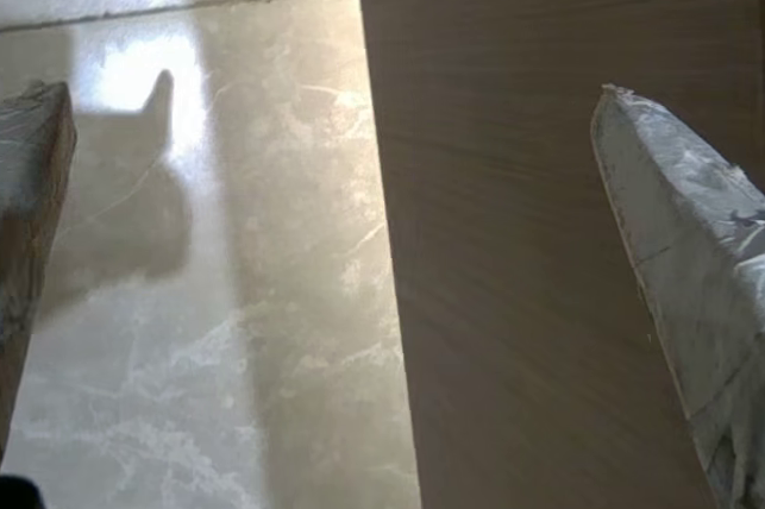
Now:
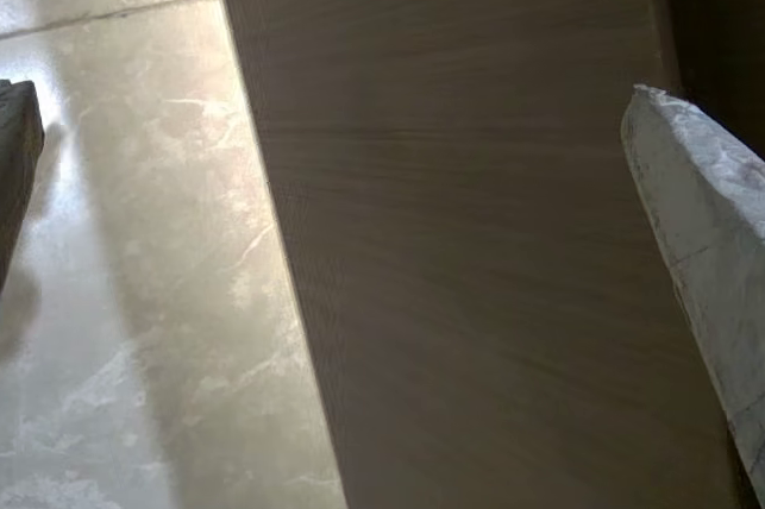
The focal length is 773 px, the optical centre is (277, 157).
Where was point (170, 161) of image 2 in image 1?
[297, 144]
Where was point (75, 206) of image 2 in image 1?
[203, 177]
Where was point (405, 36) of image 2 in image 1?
[523, 71]
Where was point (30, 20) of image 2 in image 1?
out of view
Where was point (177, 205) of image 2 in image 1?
[299, 188]
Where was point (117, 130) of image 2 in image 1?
[250, 109]
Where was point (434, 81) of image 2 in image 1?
[546, 120]
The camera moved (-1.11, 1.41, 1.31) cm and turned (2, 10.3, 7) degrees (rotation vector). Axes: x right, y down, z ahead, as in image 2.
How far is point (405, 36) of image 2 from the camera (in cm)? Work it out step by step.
Same point in image 1: (523, 71)
Lens distortion: small
With the camera's turn undone = (523, 71) rotated by (-2, -10.3, -7) degrees = (366, 81)
Parallax in y = 81 - 36 = 45 px
Pixels from centre = 81 - 157 = -76 px
Depth = (focal length * move down - pixels from centre * move ahead) / parallax = (773 * 1.41 - (-76) * 1.31) / 45 = (1089.93 - (-99.56)) / 45 = 1189.49 / 45 = 26.4 cm
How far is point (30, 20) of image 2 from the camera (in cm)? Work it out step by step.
Same point in image 1: out of view, so can't triangulate
Depth: about 55.8 cm
